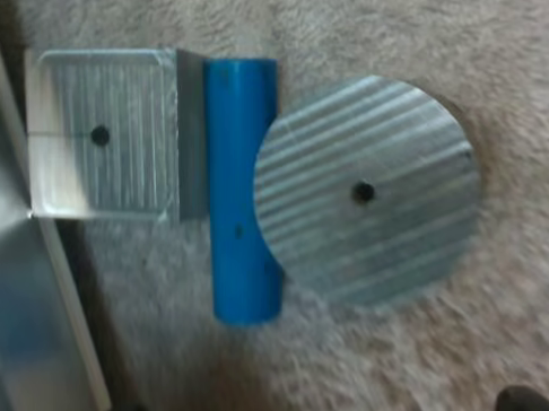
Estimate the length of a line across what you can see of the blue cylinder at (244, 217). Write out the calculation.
Actual span ≈ 6.5 cm
Edges: (240, 60), (247, 324)
Span in the image = √((247 - 240)² + (324 - 60)²) = 264 px
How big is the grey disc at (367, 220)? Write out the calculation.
Actual span ≈ 4.8 cm
Edges: (367, 77), (367, 304)
Span in the image = 304 - 77 = 227 px
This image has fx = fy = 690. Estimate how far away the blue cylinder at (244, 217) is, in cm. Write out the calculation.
Depth = focal length · actual span / span in the image = 690 · 6.5 / 264 = 17.0 cm
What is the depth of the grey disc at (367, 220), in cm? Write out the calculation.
Depth = focal length · actual span / span in the image = 690 · 4.8 / 227 = 14.6 cm
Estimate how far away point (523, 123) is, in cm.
16.1
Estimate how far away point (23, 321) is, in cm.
16.1
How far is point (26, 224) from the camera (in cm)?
16.9
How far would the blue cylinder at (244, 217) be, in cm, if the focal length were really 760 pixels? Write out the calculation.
Depth = focal length · actual span / span in the image = 760 · 6.5 / 264 = 18.7 cm
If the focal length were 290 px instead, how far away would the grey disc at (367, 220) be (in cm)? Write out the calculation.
Depth = focal length · actual span / span in the image = 290 · 4.8 / 227 = 6.1 cm
